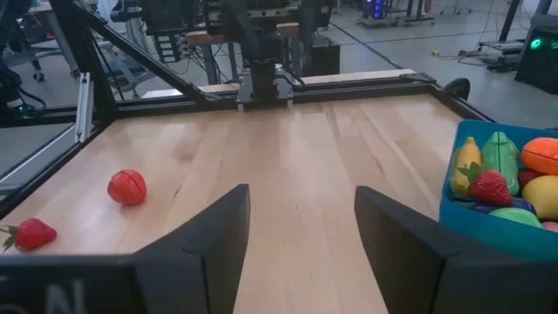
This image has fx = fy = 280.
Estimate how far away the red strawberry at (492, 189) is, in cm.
28.0
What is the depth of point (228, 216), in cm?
7.4
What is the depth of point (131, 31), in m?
2.084
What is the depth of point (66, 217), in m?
0.372
